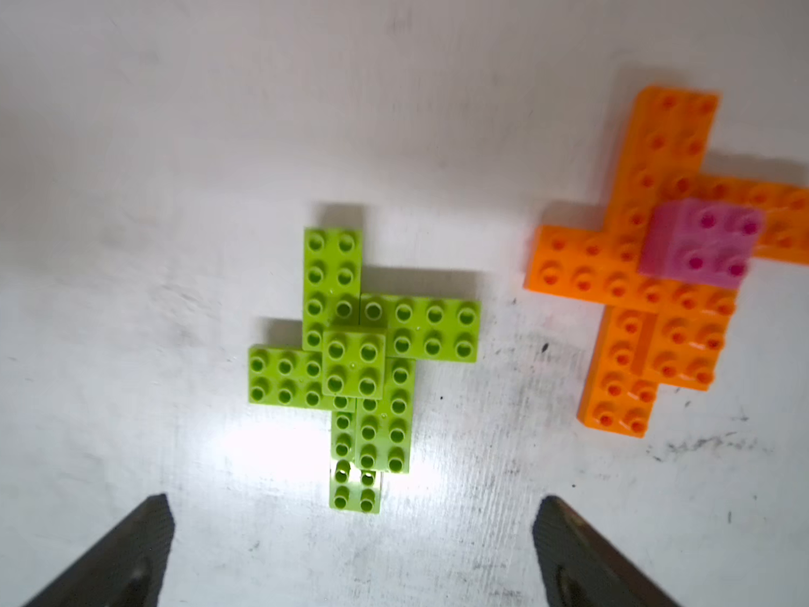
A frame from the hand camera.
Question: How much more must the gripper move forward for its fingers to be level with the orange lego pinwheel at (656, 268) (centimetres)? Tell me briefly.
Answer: Looks like 9.0cm.

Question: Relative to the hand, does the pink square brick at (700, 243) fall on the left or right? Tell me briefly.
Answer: Should be right.

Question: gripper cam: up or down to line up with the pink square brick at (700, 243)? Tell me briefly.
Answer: Up.

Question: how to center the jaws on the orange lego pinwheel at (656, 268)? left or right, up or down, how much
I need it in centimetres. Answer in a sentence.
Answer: Shift 13.2cm to the right and 3.4cm up.

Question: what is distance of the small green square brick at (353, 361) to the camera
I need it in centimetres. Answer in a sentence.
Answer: Its depth is about 17.9cm.

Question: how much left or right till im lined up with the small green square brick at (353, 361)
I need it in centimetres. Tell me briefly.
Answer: Estimate: 0.1cm to the left.

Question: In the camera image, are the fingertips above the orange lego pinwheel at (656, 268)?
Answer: No.

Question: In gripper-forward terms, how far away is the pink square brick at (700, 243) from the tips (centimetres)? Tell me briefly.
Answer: Looks like 8.8cm.

